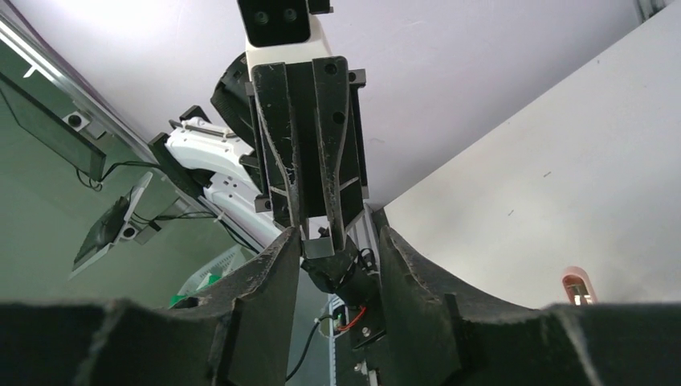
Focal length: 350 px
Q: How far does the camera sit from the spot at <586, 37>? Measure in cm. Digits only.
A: 72.8
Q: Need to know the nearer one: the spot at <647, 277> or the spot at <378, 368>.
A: spot at <647, 277>
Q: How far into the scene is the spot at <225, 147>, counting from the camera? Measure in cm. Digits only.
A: 42.3
